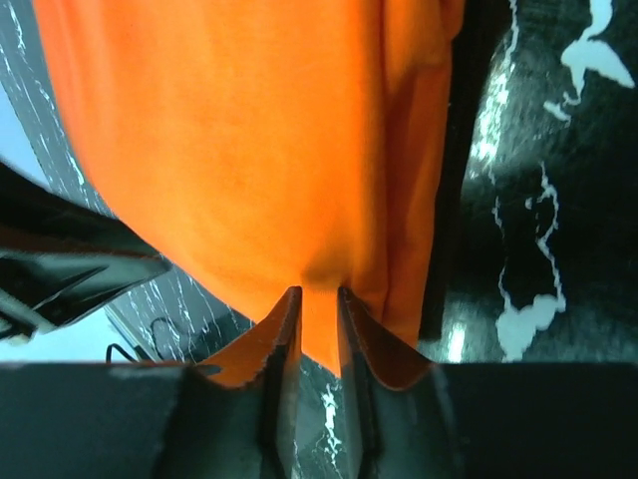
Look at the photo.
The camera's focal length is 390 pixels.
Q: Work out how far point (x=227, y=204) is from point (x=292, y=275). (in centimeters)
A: About 3.6 cm, straight-line.
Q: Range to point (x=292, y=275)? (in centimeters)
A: Depth: 14.6 cm.
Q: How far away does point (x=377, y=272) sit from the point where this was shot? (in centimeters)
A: Roughly 11.9 cm.
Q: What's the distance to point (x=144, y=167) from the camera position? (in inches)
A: 6.9 in.
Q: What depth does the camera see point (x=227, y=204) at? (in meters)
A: Close to 0.147 m.
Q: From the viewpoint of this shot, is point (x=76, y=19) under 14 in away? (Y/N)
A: Y
